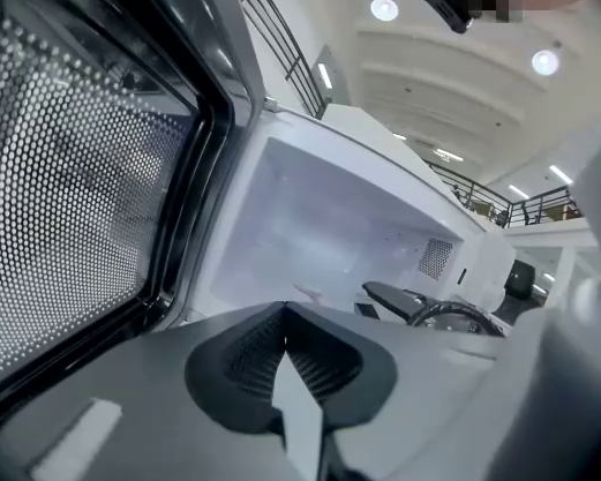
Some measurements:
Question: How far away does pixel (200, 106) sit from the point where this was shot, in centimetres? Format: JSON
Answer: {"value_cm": 7.4}

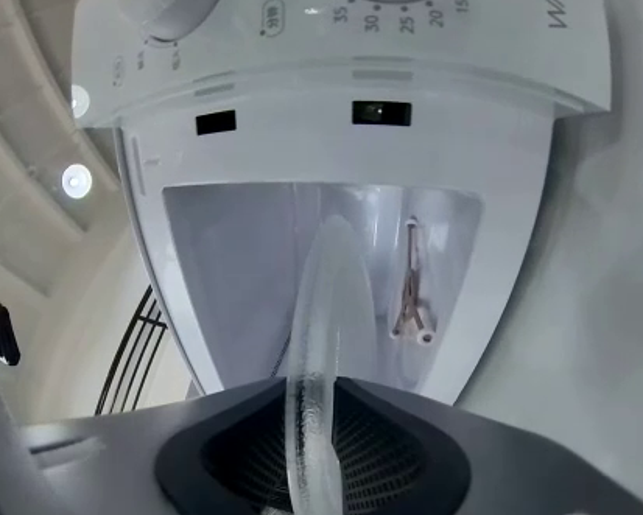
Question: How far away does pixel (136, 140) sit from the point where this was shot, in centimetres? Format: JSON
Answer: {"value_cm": 11.1}

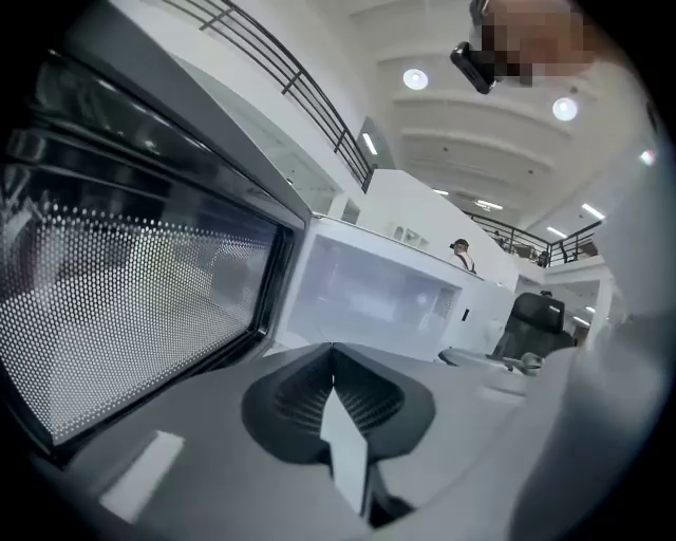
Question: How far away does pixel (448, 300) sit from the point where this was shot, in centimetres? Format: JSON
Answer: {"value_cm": 27.1}

